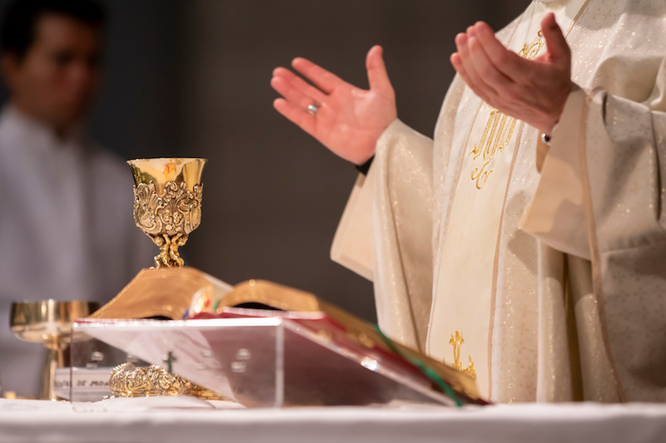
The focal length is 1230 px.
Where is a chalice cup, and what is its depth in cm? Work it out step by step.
Location: (167, 203)
Edges: (166, 158), (169, 267)
Size in the image = √((169 − 166)² + (267 − 158)²) = 109 px
Real size ≈ 14.6 cm
Distance from the camera = focal length × real size / size in the image = 1230 × 14.6 / 109 = 164.8 cm
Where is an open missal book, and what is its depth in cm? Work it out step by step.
Location: (265, 344)
Edges: (79, 321), (482, 401)
Size in the image = √((482 − 79)² + (401 − 321)²) = 411 px
Real size ≈ 38.6 cm
Distance from the camera = focal length × real size / size in the image = 1230 × 38.6 / 411 = 115.5 cm
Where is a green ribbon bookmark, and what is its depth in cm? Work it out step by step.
Location: (421, 368)
Edges: (372, 327), (462, 402)
Size in the image = √((462 − 372)² + (402 − 327)²) = 117 px
Real size ≈ 10.8 cm
Distance from the camera = focal length × real size / size in the image = 1230 × 10.8 / 117 = 113.5 cm
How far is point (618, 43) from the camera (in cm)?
191.1
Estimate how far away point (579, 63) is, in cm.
197.5
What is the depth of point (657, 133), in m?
1.658
